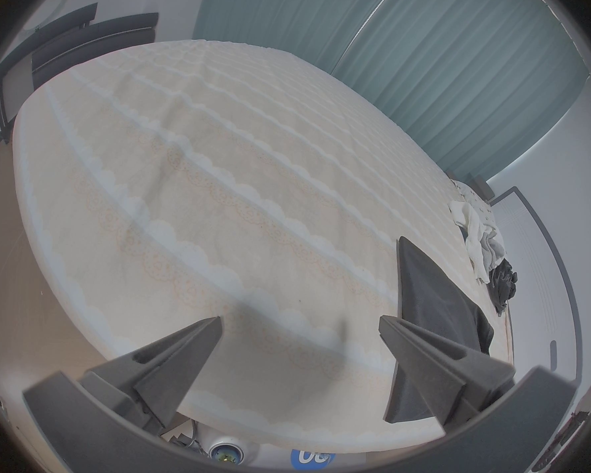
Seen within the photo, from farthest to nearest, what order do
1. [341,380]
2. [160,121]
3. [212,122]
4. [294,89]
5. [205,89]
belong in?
[294,89] > [205,89] > [212,122] > [160,121] > [341,380]

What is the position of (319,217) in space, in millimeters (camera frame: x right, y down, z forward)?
(25, -20, 177)

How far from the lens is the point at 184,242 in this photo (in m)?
0.11

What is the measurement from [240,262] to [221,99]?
0.26m

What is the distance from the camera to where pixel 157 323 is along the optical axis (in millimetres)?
77

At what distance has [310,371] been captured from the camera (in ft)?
0.33

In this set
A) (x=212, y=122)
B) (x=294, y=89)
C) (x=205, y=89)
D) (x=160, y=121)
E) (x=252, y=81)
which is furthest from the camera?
(x=294, y=89)

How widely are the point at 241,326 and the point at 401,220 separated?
28.1 centimetres

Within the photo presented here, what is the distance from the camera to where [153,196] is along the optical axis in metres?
0.11

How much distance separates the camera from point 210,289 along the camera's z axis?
3.98 inches

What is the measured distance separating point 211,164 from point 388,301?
0.750ft

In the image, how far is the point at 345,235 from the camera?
0.597 ft

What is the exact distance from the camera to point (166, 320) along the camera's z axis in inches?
3.16

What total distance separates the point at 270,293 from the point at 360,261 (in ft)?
0.34

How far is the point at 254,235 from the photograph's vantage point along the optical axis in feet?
0.44

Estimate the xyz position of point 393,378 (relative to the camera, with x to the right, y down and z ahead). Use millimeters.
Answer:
(95, 139, 122)

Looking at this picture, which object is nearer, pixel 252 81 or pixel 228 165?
pixel 228 165

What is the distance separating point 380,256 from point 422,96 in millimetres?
1579

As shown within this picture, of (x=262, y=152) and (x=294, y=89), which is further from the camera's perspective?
(x=294, y=89)

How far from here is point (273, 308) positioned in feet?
0.37

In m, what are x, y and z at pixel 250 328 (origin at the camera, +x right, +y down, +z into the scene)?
(-0.029, 0.059, 0.101)

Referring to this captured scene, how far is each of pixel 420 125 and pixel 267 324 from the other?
5.656 feet

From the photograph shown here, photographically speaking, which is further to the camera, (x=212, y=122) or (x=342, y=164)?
(x=342, y=164)
